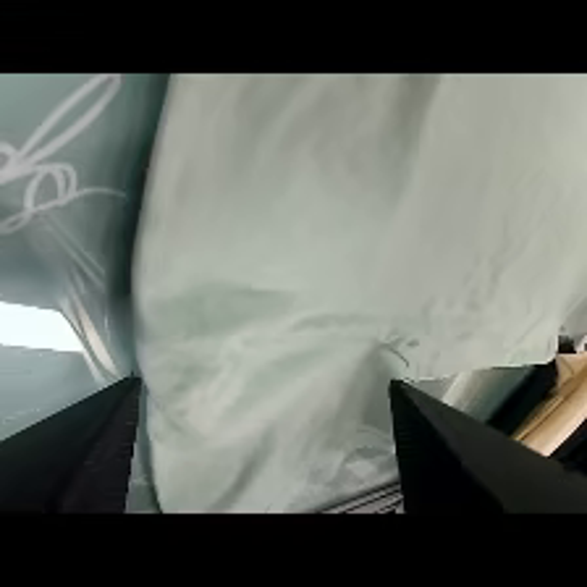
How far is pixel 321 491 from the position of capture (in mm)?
455

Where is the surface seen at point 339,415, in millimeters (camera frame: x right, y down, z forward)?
(40, 69, 388)

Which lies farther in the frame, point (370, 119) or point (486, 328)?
point (486, 328)

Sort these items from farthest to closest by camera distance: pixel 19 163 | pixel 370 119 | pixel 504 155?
pixel 504 155, pixel 370 119, pixel 19 163

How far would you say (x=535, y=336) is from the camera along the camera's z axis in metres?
0.619

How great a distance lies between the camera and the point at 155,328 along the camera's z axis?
0.732 ft

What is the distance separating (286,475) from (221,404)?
0.422 ft

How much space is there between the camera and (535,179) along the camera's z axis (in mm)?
372

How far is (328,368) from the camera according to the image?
0.336 metres

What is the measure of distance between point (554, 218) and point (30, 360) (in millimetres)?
370

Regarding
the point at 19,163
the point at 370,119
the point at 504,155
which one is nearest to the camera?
the point at 19,163

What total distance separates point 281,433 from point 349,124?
18.4cm

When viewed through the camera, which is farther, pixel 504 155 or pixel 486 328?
pixel 486 328

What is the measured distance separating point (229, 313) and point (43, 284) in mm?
77

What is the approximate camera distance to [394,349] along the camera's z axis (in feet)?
1.266

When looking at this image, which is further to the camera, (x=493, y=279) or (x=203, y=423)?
(x=493, y=279)

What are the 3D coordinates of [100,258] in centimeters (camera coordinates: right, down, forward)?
(-5.3, -1.4, 19.3)

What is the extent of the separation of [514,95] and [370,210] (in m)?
0.091

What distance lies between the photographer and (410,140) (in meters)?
0.257

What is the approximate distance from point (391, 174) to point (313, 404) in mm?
144

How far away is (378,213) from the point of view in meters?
0.275

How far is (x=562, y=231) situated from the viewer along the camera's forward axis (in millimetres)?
469

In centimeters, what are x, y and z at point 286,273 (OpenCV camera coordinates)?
(0.5, -1.2, 25.4)
